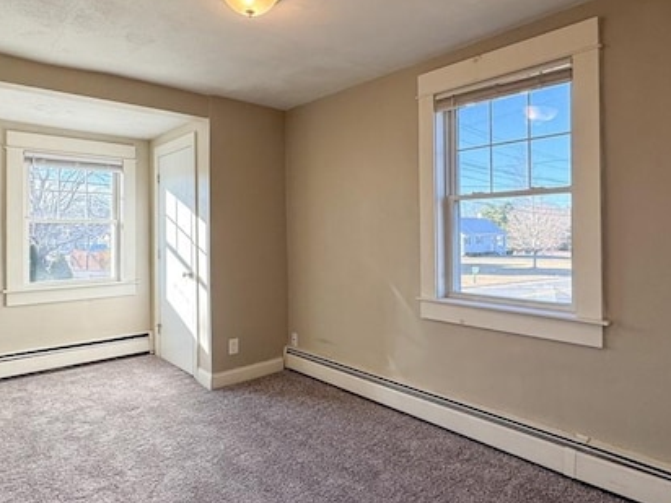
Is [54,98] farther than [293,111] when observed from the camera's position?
No

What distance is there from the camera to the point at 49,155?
4124 mm

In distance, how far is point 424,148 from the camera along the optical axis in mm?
3025

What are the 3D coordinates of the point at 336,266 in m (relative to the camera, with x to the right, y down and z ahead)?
(0.00, 0.11, 3.76)

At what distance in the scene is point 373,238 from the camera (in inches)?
136

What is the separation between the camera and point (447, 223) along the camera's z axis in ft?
9.92

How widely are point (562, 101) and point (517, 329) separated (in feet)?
4.19

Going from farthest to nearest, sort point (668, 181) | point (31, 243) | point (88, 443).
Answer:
point (31, 243)
point (88, 443)
point (668, 181)

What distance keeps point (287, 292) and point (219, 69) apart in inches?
80.4

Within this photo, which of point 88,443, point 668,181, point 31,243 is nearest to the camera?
point 668,181

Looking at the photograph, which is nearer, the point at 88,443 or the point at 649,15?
the point at 649,15

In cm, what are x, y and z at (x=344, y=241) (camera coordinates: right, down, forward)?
(7, -9, 367)

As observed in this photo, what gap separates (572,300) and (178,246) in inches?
130

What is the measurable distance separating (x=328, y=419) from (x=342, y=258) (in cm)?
124

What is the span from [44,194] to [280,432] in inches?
125

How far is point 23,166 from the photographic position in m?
3.98

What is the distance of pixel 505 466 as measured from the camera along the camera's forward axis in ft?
8.21

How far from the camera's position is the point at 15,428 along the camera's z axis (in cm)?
294

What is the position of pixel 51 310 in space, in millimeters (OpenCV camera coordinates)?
(-2669, 542, 4183)

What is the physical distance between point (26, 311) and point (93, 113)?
6.28 ft

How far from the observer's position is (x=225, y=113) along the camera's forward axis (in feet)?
12.4

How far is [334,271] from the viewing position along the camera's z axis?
149 inches

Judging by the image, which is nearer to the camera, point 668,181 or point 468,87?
point 668,181
